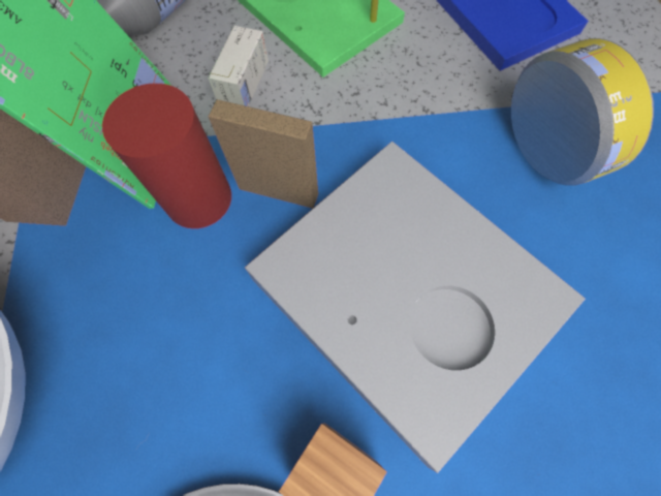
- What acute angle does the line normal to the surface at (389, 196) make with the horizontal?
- 90°
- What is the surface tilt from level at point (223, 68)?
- 0°
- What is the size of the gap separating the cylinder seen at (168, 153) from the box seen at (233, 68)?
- 0.057 m
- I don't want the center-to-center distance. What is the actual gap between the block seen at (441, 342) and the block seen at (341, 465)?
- 0.018 m
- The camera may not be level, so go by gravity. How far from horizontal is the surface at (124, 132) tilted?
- 0°
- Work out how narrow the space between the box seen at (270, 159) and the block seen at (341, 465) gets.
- 0.139 m
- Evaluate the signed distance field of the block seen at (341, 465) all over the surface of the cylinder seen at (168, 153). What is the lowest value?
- 0.150 m
